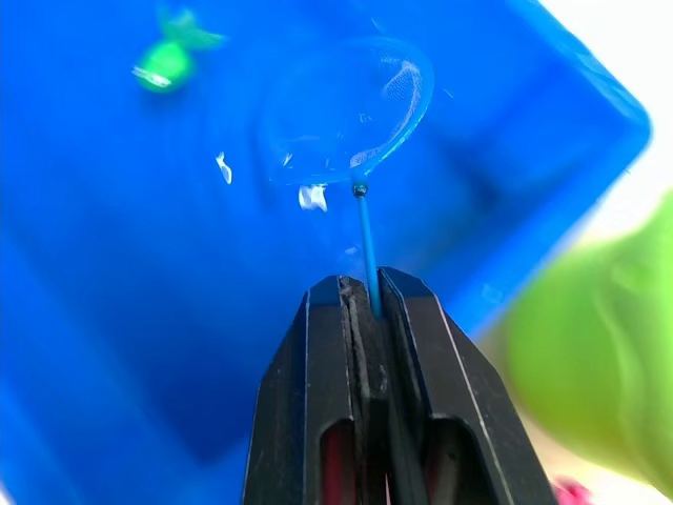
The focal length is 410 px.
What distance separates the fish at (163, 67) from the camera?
17.7cm
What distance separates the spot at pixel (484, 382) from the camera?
6.0cm
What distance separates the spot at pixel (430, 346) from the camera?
6.3cm
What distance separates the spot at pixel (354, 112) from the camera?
17.0cm
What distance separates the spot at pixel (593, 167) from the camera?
13.3cm
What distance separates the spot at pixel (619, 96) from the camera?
13.4cm
